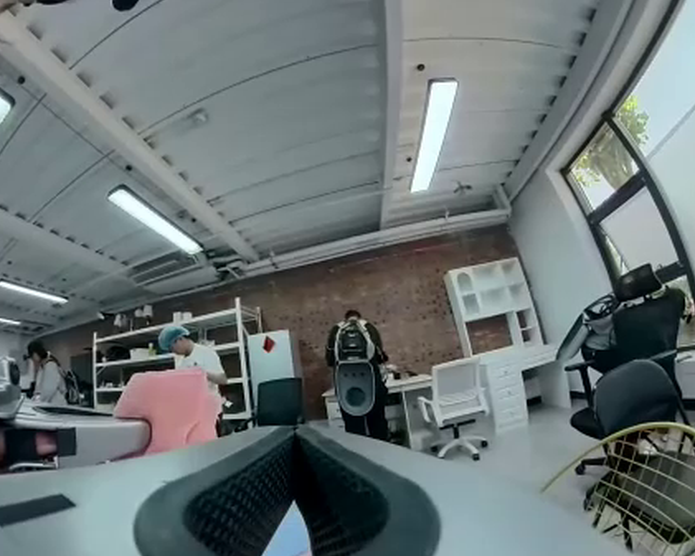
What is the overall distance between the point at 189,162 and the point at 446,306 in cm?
327.2

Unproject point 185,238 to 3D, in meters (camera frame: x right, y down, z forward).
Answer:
(-1.621, -0.443, 2.202)

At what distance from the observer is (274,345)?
260.4cm

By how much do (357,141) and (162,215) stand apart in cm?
189.6

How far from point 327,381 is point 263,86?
3101 mm

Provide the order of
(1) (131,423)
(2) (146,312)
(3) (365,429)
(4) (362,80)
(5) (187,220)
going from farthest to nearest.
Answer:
(2) (146,312)
(5) (187,220)
(3) (365,429)
(4) (362,80)
(1) (131,423)

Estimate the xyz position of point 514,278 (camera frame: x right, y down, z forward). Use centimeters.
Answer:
(210.8, -3.5, 299.5)

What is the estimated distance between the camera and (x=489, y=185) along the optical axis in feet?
10.466

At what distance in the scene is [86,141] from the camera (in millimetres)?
1190

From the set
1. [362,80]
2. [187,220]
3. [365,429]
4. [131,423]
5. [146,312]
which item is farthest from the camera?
[146,312]

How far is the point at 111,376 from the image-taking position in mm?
2887

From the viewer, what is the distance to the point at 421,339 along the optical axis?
3092 millimetres

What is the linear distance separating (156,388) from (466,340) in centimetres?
315.5

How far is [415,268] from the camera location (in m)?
3.417

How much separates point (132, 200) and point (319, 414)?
308.5 centimetres

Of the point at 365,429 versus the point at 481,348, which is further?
the point at 481,348

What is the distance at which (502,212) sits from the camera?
3.116 meters

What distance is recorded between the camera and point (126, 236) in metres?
2.363

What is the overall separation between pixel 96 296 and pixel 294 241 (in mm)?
4000

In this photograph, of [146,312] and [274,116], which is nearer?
[274,116]

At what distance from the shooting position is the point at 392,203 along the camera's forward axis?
3.206m

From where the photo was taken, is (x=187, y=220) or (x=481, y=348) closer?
(x=187, y=220)

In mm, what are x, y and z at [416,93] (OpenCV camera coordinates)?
(592, -1447, 1782)
